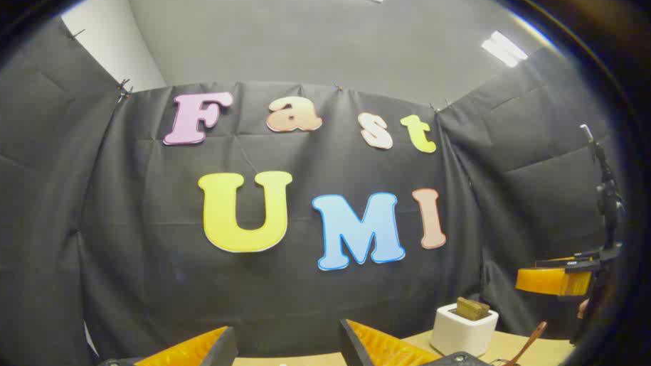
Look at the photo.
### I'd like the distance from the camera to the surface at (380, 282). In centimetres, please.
85.4

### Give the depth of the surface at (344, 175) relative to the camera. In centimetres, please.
99.9

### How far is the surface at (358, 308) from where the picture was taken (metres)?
0.781

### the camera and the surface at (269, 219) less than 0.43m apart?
no

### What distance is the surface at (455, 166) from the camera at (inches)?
46.8

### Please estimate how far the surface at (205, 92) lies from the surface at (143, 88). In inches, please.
58.3

